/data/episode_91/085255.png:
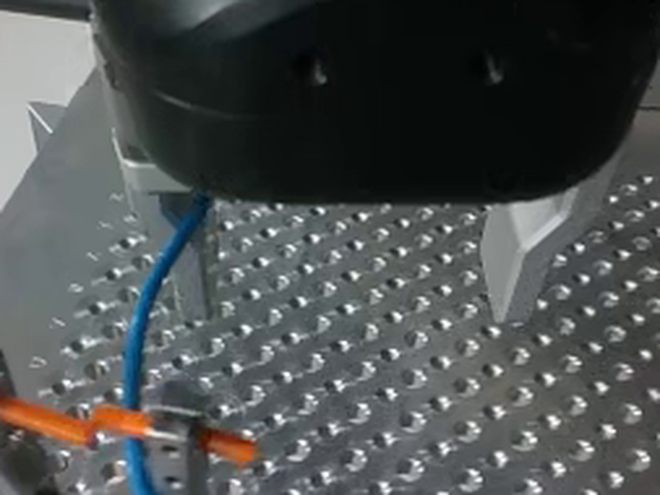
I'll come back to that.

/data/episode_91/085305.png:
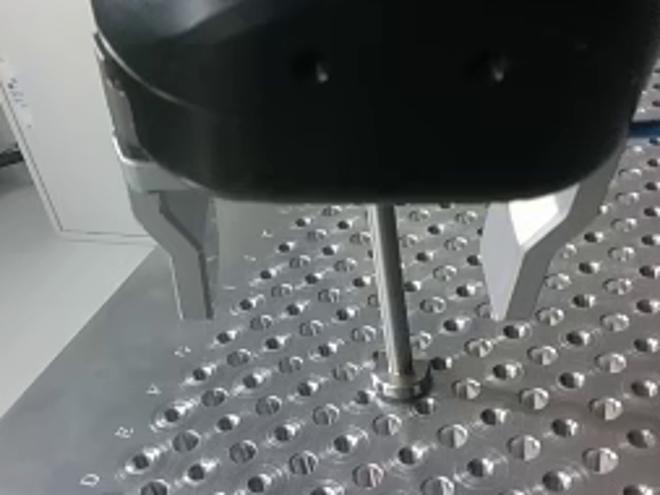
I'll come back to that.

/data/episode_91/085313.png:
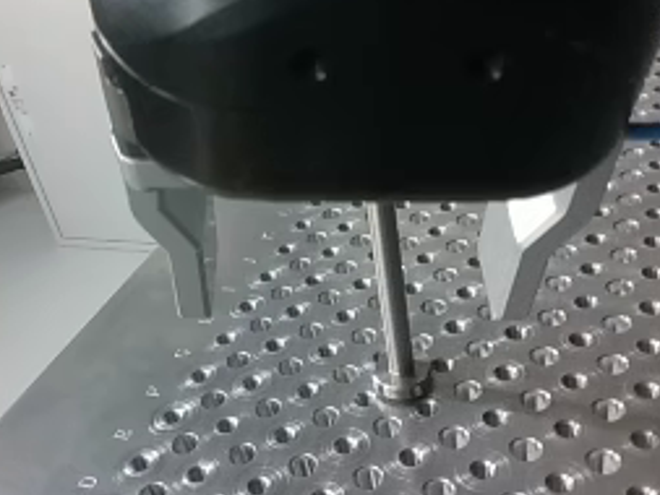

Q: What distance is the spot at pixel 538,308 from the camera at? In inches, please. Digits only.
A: 10.9
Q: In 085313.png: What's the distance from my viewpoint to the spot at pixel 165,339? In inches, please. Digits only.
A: 11.6
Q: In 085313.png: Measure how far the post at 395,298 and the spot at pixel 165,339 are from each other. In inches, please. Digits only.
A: 4.0
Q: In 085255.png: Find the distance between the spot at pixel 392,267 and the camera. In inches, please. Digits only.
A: 13.8
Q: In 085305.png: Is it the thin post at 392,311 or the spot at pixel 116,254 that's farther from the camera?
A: spot at pixel 116,254
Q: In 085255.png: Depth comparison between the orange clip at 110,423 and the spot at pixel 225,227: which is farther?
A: spot at pixel 225,227
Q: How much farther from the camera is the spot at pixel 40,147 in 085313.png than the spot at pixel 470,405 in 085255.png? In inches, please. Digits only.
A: 52.9
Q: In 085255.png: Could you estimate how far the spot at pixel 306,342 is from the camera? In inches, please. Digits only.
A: 12.5
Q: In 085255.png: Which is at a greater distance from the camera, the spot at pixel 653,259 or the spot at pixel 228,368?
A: spot at pixel 653,259
